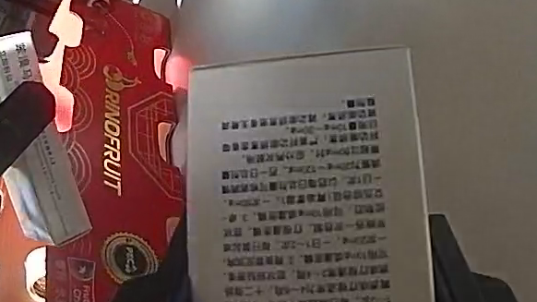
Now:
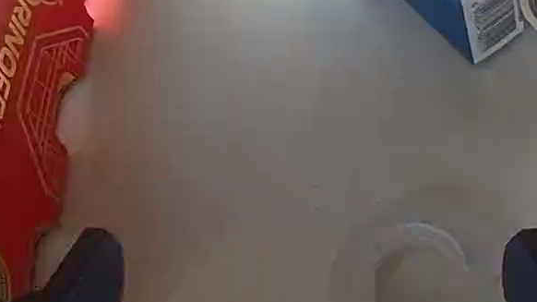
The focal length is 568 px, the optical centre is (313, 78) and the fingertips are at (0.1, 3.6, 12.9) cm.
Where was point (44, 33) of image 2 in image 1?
[134, 104]
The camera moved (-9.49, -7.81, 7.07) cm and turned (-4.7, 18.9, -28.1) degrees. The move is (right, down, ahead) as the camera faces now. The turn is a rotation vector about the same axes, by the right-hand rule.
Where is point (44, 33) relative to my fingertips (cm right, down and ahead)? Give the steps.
Match in image 1: (134, 104)
Lens distortion: large, but it mostly cancels out here
Corrected for the turn = (134, 104) rotated by (4.7, -18.9, 28.1) degrees = (-76, -96)
Parallax in y = -96 - 33 = -129 px
Pixels from centre = -96 - 78 = -174 px
Depth = (focal length * move down - pixels from centre * move ahead) / parallax = (568 * (-7.81) - (-174) * 7.07) / (-129) = (-4436.08 - (-1230.18)) / (-129) = -3205.9 / (-129) = 24.9 cm
Right of the camera ~ -12.9 cm
Down from the camera ~ -2.1 cm
From the fingertips = (right, down, depth) - fingertips = (-12.9, -2.1, 24.9) - (0.1, 3.6, 12.9) = (-13.0, -5.7, 12.0) cm
Is that point where the fingertips would close? no
